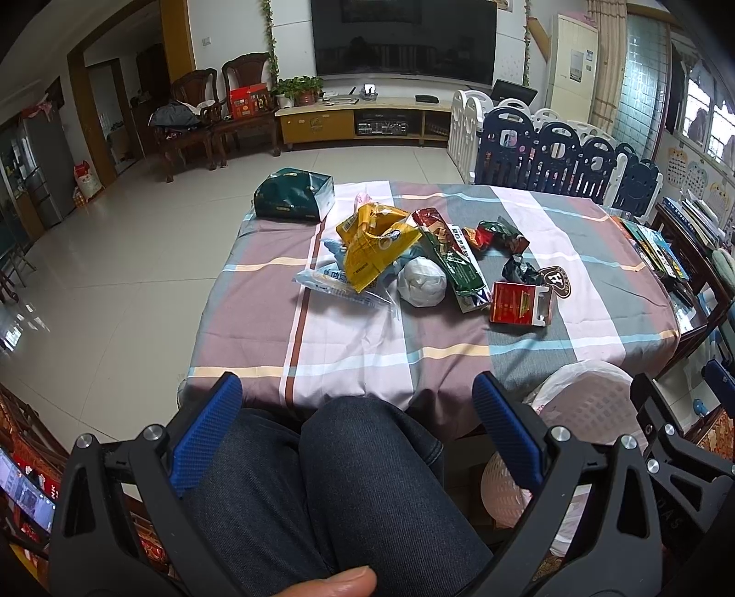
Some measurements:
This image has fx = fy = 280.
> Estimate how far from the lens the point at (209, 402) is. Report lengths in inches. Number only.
3.3
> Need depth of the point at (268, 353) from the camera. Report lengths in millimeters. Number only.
356
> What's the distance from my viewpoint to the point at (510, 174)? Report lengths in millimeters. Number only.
1480
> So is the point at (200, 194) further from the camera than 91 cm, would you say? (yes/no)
Yes
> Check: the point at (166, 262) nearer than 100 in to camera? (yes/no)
Yes
